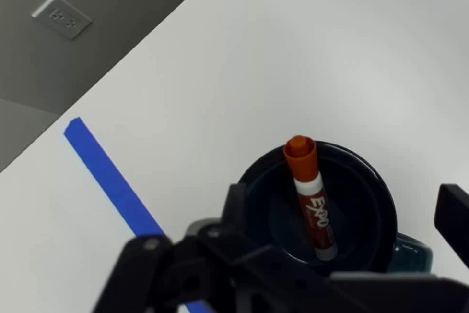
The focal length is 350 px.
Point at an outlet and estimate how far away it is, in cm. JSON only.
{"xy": [59, 16], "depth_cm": 77.4}
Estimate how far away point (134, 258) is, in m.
0.100
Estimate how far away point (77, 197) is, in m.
0.333
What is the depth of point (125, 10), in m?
0.885
